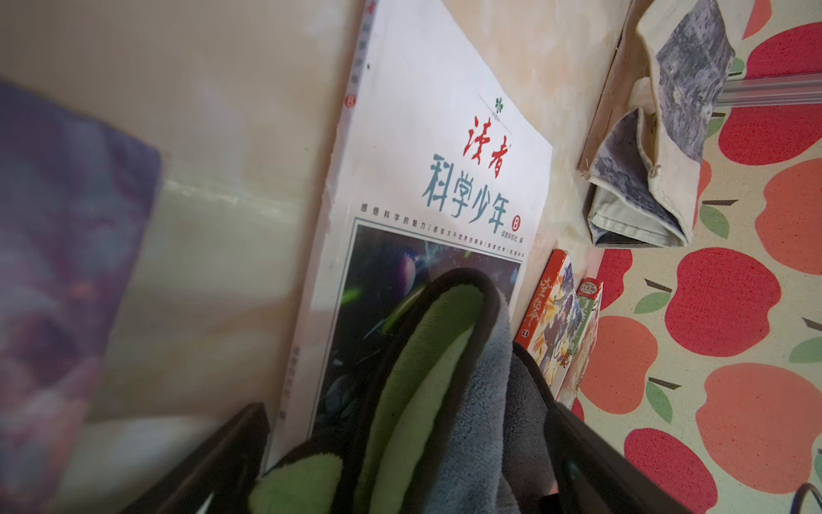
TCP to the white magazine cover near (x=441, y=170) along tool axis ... 8.1 cm
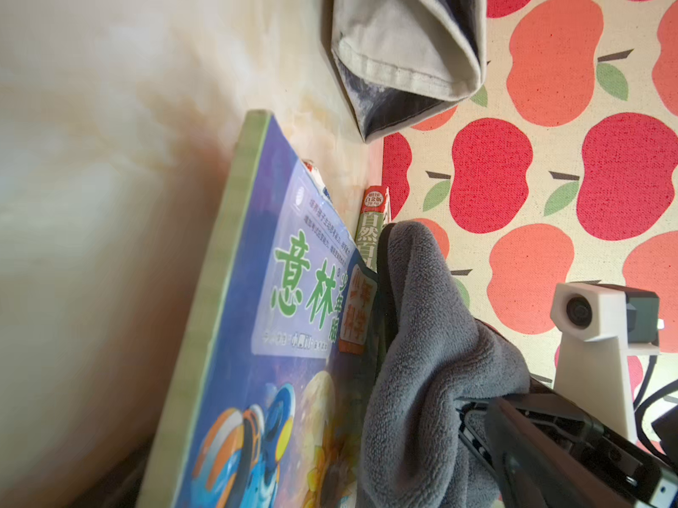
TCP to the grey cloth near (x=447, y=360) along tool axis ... 5.0 cm
